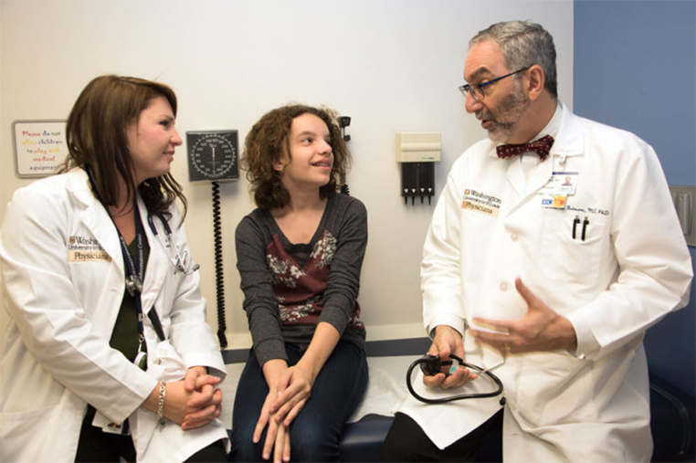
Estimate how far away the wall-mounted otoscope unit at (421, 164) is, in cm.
214.8
